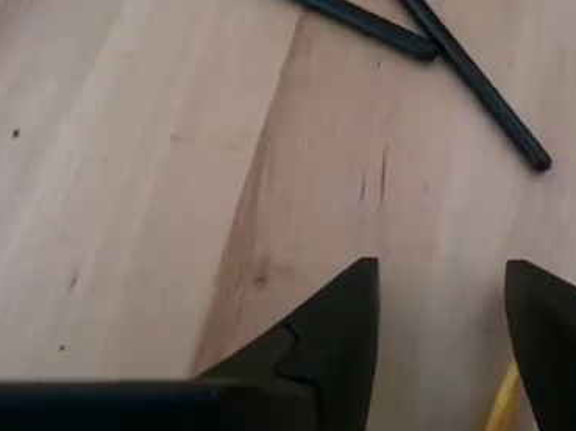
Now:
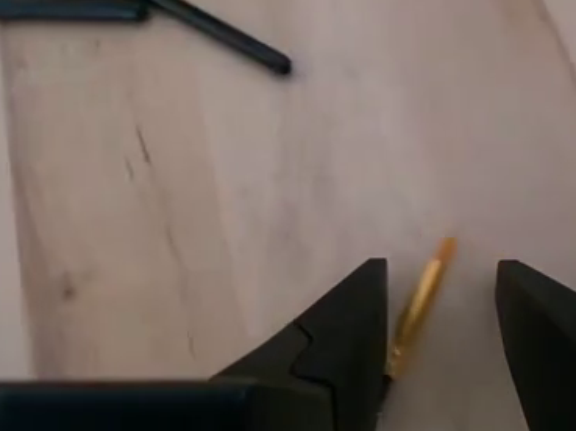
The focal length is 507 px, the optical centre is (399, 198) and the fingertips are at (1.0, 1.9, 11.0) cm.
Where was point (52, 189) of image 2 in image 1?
[285, 176]
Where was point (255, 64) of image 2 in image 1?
[513, 146]
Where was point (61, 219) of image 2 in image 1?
[283, 206]
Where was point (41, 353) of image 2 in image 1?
[211, 326]
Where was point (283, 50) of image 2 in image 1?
[547, 149]
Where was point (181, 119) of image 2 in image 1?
[426, 165]
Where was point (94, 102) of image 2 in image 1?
[354, 113]
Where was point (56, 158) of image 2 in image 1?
[302, 148]
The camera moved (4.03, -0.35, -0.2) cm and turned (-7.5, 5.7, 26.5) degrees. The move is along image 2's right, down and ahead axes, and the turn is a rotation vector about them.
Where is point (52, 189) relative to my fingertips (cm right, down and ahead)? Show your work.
Match in image 1: (285, 176)
Lens distortion: small
Corrected for the turn = (285, 176) rotated by (7.5, -5.7, -26.5) degrees = (218, 177)
Shift in x = 218 - 52 = 166 px
Pixels from centre = 218 - 399 = -181 px
Depth = (focal length × move right - pixels from centre × move ahead) / shift = (507 × 4.03 - (-181) × (-0.2)) / 166 = (2043.21 - 36.2) / 166 = 2007.01 / 166 = 12.1 cm
Right of the camera = (x - centre x) × depth / focal length = (52 - 399) × 12.1 / 507 = -8.3 cm
Down from the camera = (y - centre y) × depth / focal length = (189 - 198) × 12.1 / 507 = -0.2 cm
Offset = (right, down, depth) - fingertips = (-8.3, -0.2, 12.1) - (1.0, 1.9, 11.0) = (-9.3, -2.1, 1.1) cm
Would closing now pinch that exact spot? no
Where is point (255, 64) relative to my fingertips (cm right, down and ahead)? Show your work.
Match in image 1: (513, 146)
Lens distortion: small
Corrected for the turn = (513, 146) rotated by (7.5, -5.7, -26.5) degrees = (414, 46)
Shift in x = 414 - 255 = 159 px
Pixels from centre = 414 - 399 = 15 px
Depth = (focal length × move right - pixels from centre × move ahead) / shift = (507 × 4.03 - 15 × (-0.2)) / 159 = (2043.21 - (-3)) / 159 = 2046.21 / 159 = 12.9 cm
Right of the camera = (x - centre x) × depth / focal length = (255 - 399) × 12.9 / 507 = -3.7 cm
Down from the camera = (y - centre y) × depth / focal length = (64 - 198) × 12.9 / 507 = -3.4 cm
Offset = (right, down, depth) - fingertips = (-3.7, -3.4, 12.9) - (1.0, 1.9, 11.0) = (-4.7, -5.3, 1.9) cm
Would closing now pinch that exact spot? no
